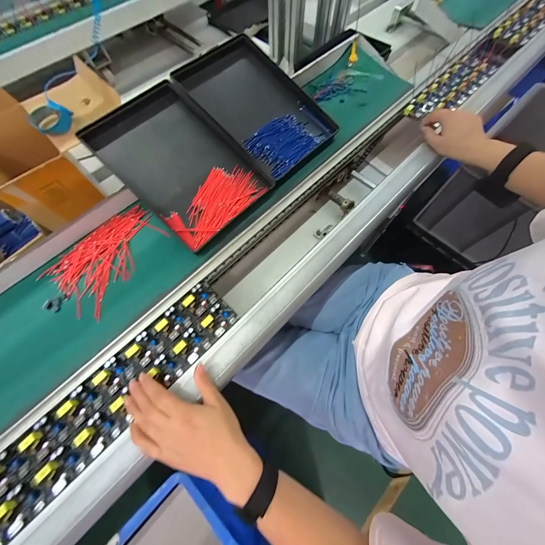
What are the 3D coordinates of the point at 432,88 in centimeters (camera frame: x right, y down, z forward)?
(38.7, -44.6, 55.9)

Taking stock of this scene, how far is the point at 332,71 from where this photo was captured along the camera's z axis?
1.821ft

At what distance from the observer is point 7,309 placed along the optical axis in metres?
0.356

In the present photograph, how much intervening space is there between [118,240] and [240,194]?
227 millimetres

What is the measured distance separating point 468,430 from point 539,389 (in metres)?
0.058

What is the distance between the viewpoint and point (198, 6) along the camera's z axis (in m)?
0.823

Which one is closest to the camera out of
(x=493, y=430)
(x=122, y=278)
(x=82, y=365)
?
(x=493, y=430)

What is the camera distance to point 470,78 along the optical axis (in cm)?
56.8

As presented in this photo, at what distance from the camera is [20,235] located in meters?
0.515

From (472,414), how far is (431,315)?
126 millimetres

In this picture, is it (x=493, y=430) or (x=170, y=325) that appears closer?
(x=493, y=430)

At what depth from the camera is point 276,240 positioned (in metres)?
0.568

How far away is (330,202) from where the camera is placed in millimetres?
550

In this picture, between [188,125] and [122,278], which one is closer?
[122,278]

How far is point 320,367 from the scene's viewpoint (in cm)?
46.4

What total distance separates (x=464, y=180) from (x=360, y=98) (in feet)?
1.257

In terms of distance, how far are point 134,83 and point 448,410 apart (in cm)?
111.5

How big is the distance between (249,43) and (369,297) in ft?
1.904

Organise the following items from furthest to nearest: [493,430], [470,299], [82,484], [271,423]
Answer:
[271,423], [82,484], [470,299], [493,430]

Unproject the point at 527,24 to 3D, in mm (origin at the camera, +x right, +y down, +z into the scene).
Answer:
(743, -722, 672)

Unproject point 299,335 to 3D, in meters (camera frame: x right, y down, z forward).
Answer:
(0.065, 0.151, 0.555)

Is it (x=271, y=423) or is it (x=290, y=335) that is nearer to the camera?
(x=290, y=335)

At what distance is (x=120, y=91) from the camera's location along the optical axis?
2.463 feet
